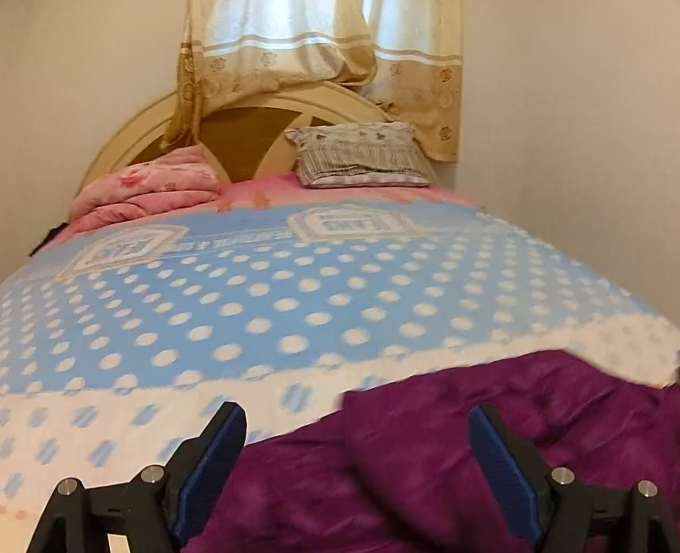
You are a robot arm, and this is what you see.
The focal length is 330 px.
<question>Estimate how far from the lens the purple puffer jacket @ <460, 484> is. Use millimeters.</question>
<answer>roughly 141 millimeters</answer>
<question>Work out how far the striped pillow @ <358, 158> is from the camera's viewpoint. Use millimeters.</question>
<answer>roughly 1288 millimeters</answer>
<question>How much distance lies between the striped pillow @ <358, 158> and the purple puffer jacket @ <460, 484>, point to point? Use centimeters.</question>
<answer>roughly 129 centimeters</answer>
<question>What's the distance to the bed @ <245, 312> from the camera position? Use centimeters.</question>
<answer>roughly 41 centimeters</answer>
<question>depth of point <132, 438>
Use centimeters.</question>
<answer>roughly 22 centimeters</answer>
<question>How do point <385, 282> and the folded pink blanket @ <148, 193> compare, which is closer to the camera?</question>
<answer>point <385, 282></answer>
